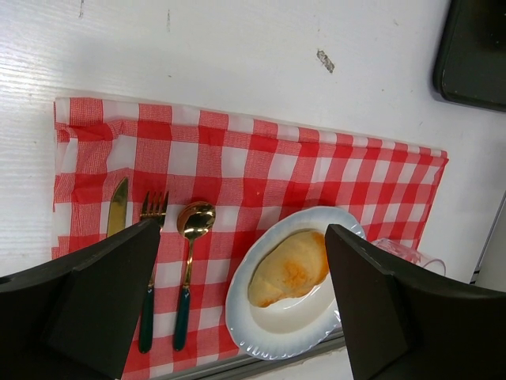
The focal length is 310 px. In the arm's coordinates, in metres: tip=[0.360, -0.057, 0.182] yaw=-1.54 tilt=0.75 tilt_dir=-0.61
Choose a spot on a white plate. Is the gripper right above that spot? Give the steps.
White plate: at (281, 330)
Spot straight below the gripper: (163, 165)
Gap right in the image: about 0.129 m
Gap up in the image: about -0.226 m
Image right, in the arm's axes = (cos(yaw), sin(yaw)) = (cos(-1.54), sin(-1.54)) = (0.031, -1.000)
Image up, in the arm's axes = (-sin(yaw), cos(yaw)) = (1.000, 0.031)
Move = gap right * image right + gap up * image up = 0.129 * (0.031, -1.000) + (-0.226) * (1.000, 0.031) = (-0.222, -0.136) m
New position = tip + move = (0.360, -0.057) + (-0.222, -0.136) = (0.138, -0.193) m
Length of the move = sqrt((-0.222)^2 + (-0.136)^2) = 0.260 m
Lined up (within 0.02 m)? 0.260 >= 0.02, so no
